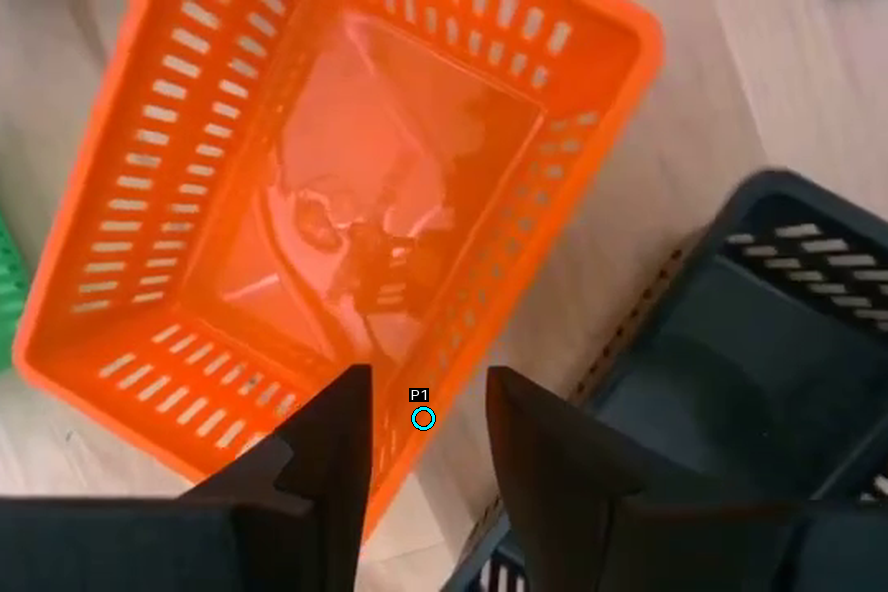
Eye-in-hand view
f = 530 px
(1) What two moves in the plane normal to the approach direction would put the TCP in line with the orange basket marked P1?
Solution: Just 0 cm to the left and 2 cm down.
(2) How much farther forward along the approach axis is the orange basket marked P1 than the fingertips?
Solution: 2 cm along the approach axis.
